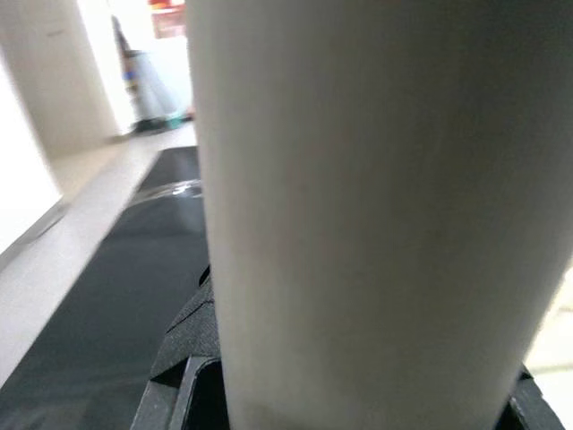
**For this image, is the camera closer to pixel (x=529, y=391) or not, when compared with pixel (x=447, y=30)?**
no

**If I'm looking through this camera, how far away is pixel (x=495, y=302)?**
1.9 inches

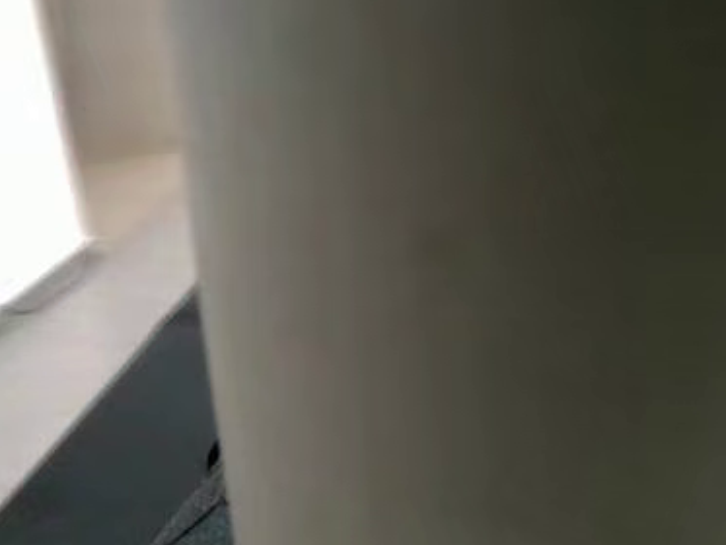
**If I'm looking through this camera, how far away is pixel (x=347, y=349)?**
1.9 inches

